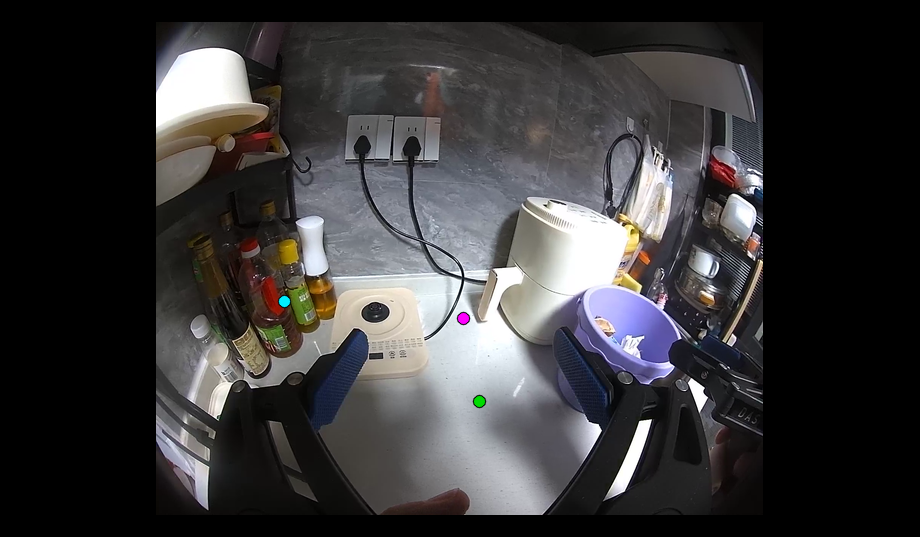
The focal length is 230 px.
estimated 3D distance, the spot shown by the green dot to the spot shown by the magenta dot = 20.2 cm
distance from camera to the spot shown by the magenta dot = 49.5 cm
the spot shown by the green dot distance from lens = 31.9 cm
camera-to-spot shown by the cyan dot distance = 31.1 cm
